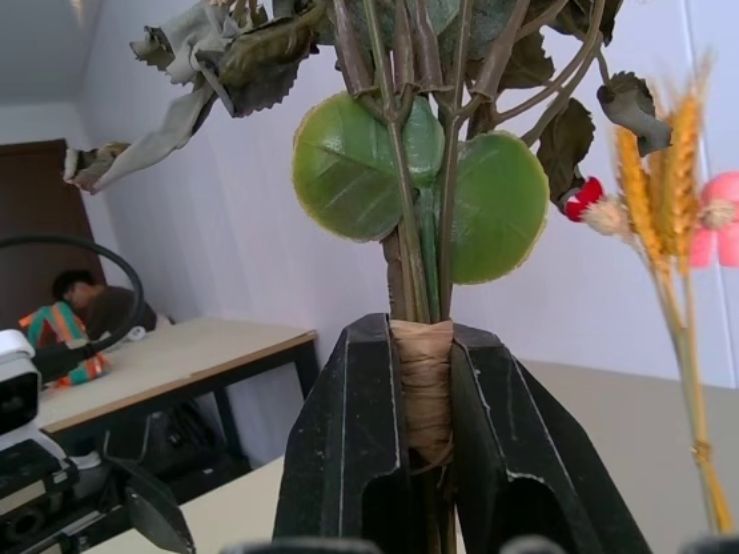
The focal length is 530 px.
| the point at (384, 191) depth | 3.7 inches. |
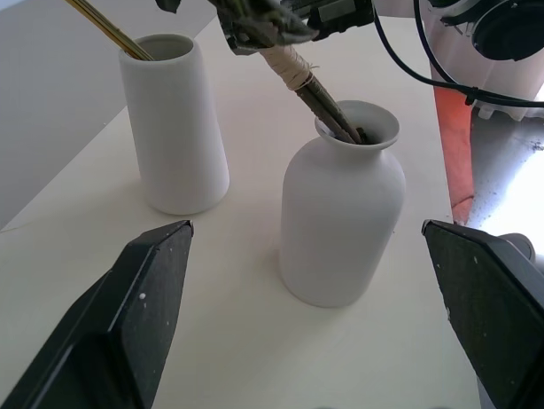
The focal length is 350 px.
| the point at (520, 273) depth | 2.6 inches. |
